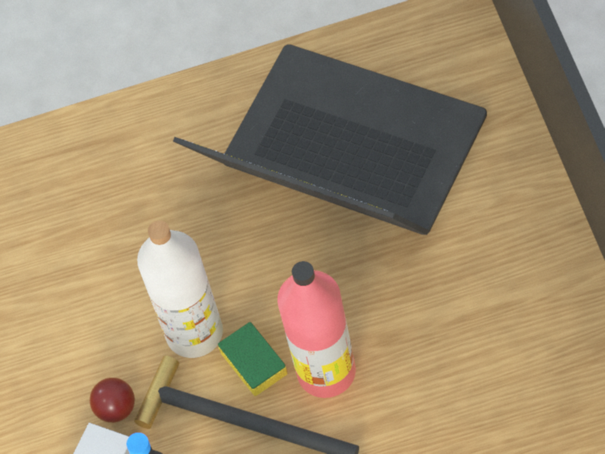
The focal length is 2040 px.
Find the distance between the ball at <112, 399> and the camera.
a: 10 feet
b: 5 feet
a: 10 feet
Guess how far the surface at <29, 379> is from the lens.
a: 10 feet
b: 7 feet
a: 10 feet
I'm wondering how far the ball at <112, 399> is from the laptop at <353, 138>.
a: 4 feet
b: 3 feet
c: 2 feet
c: 2 feet
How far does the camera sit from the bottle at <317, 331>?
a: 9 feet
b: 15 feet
a: 9 feet
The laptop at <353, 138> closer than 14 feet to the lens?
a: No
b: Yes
b: Yes
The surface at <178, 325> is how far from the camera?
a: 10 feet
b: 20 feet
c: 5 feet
a: 10 feet
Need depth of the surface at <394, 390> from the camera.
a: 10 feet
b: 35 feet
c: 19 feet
a: 10 feet
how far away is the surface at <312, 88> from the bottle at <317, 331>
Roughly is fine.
2 feet
